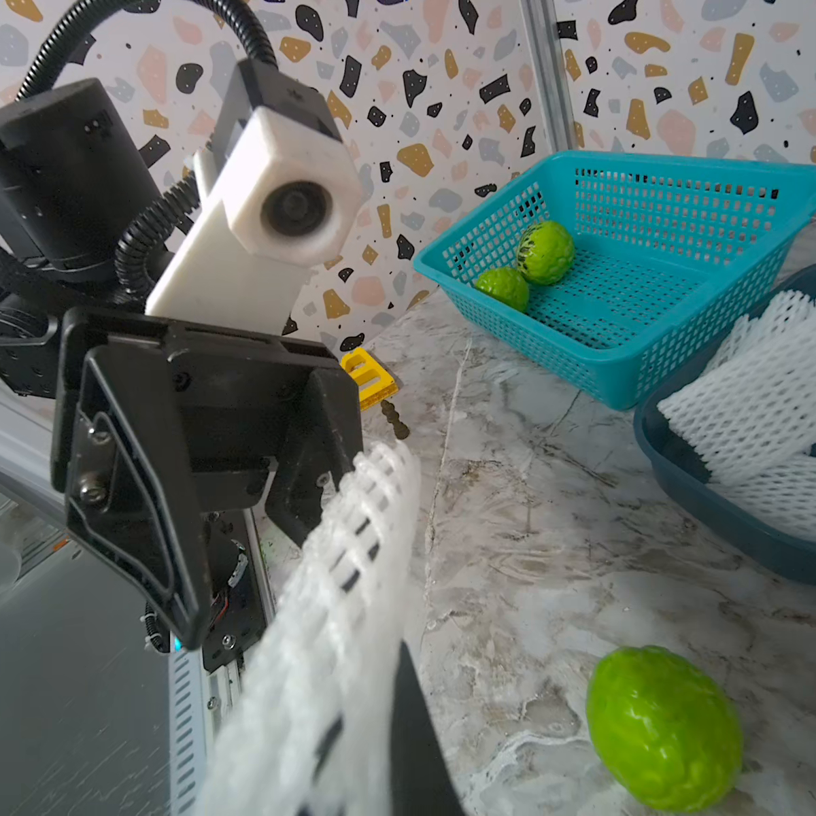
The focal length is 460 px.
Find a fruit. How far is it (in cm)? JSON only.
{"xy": [659, 712], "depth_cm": 23.6}
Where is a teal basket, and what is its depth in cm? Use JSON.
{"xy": [682, 228], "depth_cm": 50.7}
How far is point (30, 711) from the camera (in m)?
0.541
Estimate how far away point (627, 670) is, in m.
0.256
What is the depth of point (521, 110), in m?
0.749
